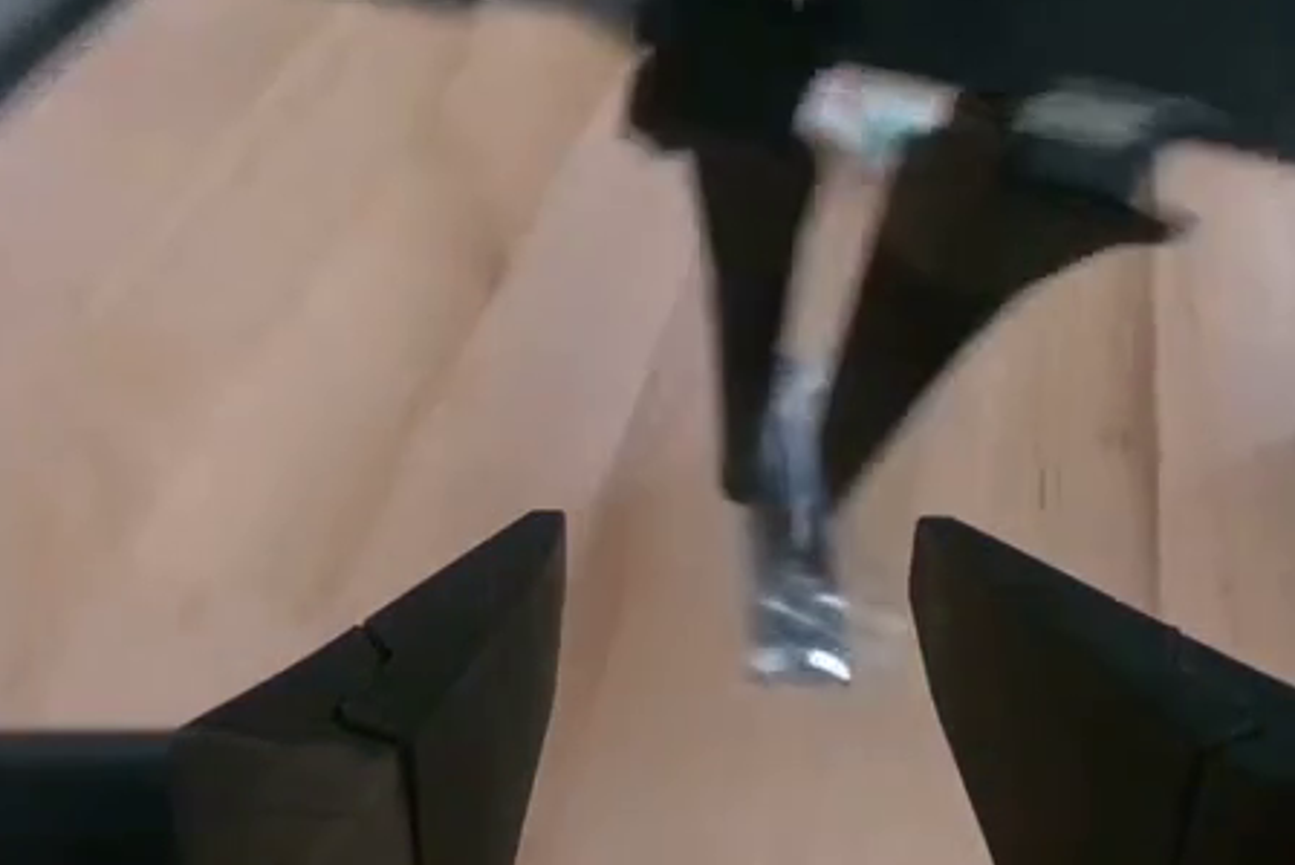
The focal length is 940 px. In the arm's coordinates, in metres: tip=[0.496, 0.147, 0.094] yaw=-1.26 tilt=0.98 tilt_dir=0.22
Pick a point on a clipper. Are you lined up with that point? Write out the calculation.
Clipper: at (799, 582)
Where the gripper would land if it went straight down: (648, 764)
Error right in the image ≈ 0.018 m
Error up in the image ≈ 0.016 m
Image right, in the arm's axes = (cos(yaw), sin(yaw)) = (cos(-1.26), sin(-1.26)) = (0.306, -0.952)
Image up, in the arm's axes = (-sin(yaw), cos(yaw)) = (0.952, 0.306)
Move = error right * image right + error up * image up = 0.018 * (0.306, -0.952) + 0.016 * (0.952, 0.306) = (0.021, -0.012) m
Goal = tip + move = (0.496, 0.147) + (0.021, -0.012) = (0.517, 0.135) m
Length of the move = sqrt(0.021^2 + (-0.012)^2) = 0.024 m
Lined up (within 0.02 m)? 0.024 >= 0.02, so no
